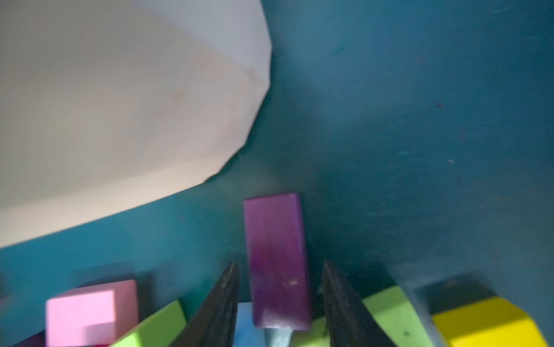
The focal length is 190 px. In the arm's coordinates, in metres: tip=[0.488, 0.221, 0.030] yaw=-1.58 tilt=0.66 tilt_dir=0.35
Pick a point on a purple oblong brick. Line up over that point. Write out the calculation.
Purple oblong brick: pixel (274, 255)
Where the gripper would land: (278, 274)
Error right in the picture ≈ -0.001 m
Error up in the picture ≈ 0.009 m
Picture right, in the arm's axes = (cos(yaw), sin(yaw)) = (cos(-1.58), sin(-1.58)) = (-0.009, -1.000)
Picture up, in the arm's axes = (-sin(yaw), cos(yaw)) = (1.000, -0.009)
Move = error right * picture right + error up * picture up = -0.001 * (-0.009, -1.000) + 0.009 * (1.000, -0.009) = (0.009, 0.001) m
Goal = tip + move = (0.488, 0.221) + (0.009, 0.001) = (0.497, 0.222) m
Length of the move = sqrt(0.009^2 + 0.001^2) = 0.009 m
Lined up already (within 0.02 m)? 0.009 < 0.02, so yes
